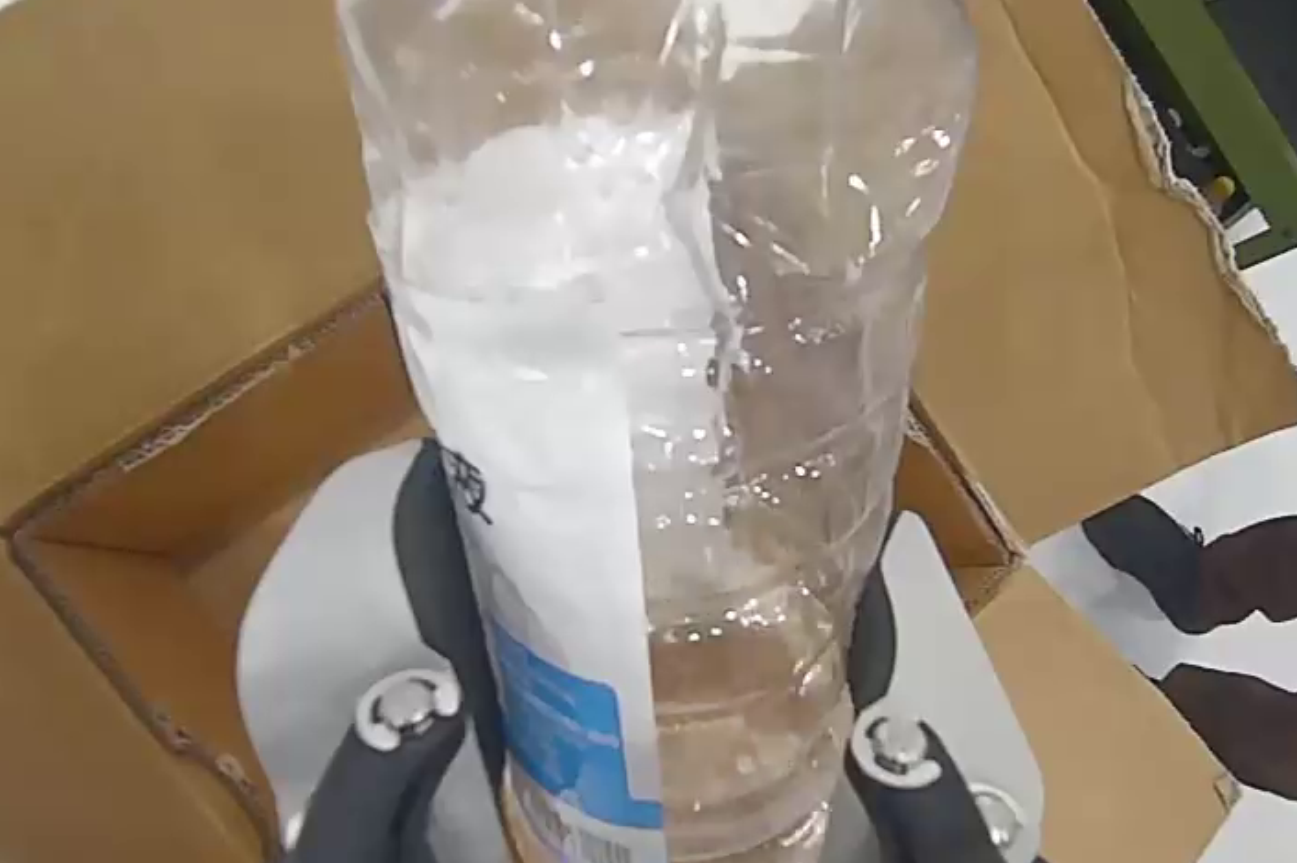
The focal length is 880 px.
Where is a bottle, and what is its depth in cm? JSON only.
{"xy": [654, 329], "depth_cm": 8.0}
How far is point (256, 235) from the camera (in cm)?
27.5
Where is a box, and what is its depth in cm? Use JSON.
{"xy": [78, 162], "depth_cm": 23.2}
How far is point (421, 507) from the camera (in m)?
0.116
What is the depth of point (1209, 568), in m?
1.213
